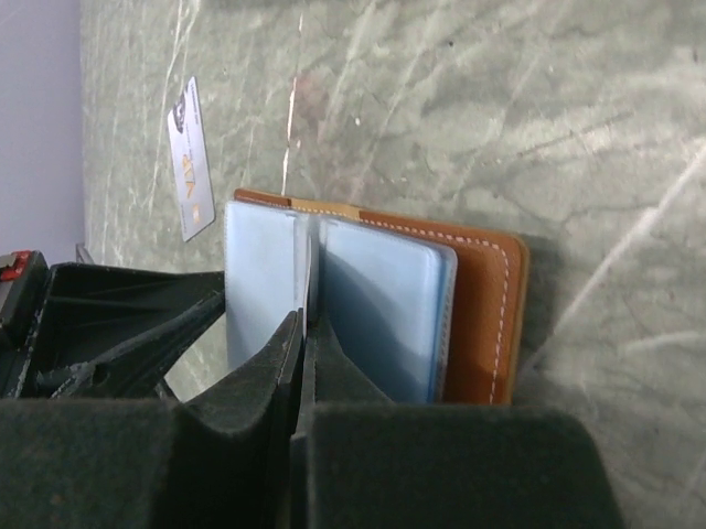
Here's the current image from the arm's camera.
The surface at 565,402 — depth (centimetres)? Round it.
11
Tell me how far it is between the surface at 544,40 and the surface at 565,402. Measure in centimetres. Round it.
8
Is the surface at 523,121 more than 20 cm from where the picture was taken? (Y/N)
N
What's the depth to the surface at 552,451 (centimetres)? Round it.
3
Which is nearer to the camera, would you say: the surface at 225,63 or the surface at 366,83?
surface at 366,83
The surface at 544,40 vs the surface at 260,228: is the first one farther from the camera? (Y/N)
N
